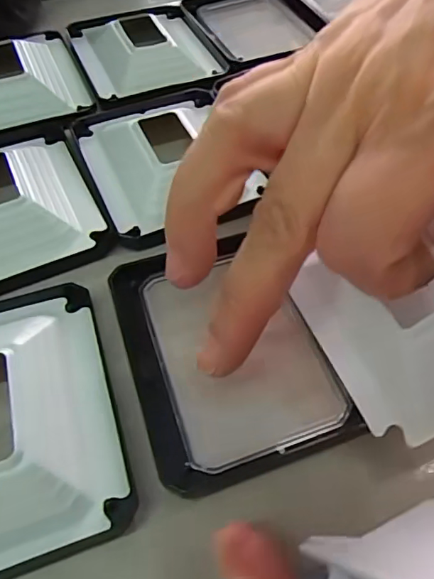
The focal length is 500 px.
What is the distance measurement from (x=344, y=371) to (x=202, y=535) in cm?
5.8

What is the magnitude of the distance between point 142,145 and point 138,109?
0.143ft

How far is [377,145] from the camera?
0.114 metres

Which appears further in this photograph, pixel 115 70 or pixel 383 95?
pixel 115 70

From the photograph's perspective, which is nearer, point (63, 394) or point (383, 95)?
point (383, 95)

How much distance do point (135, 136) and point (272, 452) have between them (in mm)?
134

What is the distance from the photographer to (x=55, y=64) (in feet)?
0.816

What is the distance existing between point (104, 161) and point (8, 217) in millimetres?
55

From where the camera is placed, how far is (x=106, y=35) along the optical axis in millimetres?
259

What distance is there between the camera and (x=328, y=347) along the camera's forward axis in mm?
153

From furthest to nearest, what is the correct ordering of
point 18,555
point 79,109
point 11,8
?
1. point 11,8
2. point 79,109
3. point 18,555

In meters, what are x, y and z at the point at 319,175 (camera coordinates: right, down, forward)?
(0.026, -0.029, 0.123)

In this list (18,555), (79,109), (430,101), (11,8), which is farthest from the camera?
(11,8)

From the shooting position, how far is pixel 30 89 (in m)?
0.229

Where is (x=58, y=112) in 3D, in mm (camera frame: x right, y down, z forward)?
(-73, -82, 230)

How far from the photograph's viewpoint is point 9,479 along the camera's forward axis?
0.425 feet

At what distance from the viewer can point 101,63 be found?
0.252m

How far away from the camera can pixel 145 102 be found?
0.234 meters

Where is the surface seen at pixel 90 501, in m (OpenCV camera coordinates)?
(-0.033, 0.055, 0.135)

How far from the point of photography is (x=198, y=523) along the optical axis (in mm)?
136

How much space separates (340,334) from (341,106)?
0.065 metres

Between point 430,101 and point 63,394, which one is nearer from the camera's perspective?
point 430,101

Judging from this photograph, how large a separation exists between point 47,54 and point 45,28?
0.034 meters
